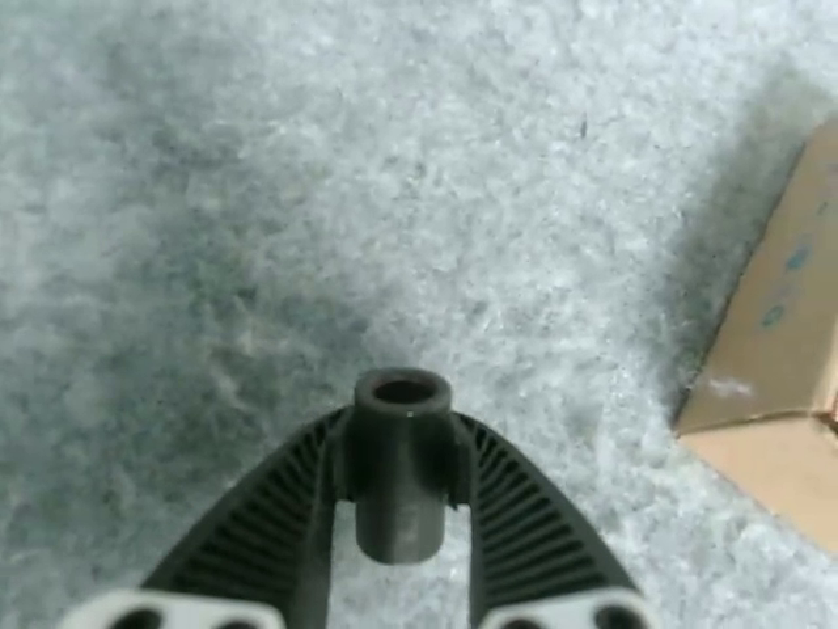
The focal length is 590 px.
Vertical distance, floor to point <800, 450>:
3.5 cm
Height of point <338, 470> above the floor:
3.4 cm
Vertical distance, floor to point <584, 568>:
6.9 cm
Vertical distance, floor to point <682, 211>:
0.0 cm
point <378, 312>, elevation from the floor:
0.0 cm
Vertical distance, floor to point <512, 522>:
5.8 cm
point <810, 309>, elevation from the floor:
3.7 cm
